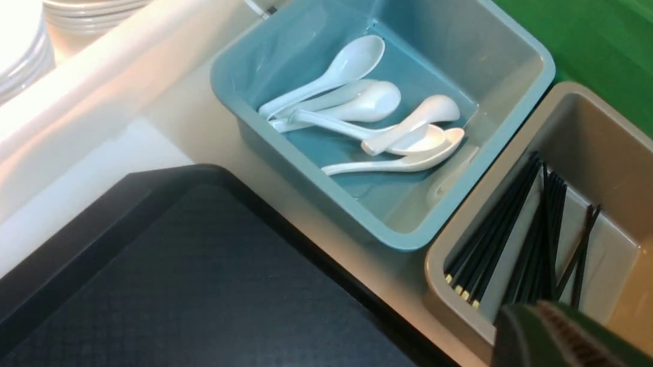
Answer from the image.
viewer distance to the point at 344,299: 484 millimetres
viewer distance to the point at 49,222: 455 millimetres
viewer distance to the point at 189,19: 427 millimetres
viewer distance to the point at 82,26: 515 millimetres
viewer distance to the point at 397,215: 541 millimetres
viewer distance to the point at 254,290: 466 millimetres
